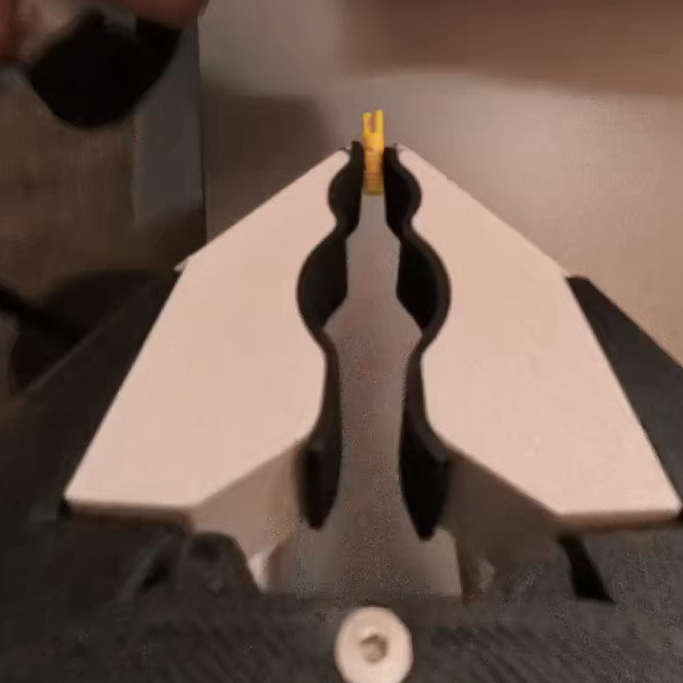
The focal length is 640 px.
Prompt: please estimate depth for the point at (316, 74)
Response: 21.2 centimetres

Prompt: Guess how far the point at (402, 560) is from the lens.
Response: 17.3 centimetres

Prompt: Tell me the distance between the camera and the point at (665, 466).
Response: 7.1 centimetres

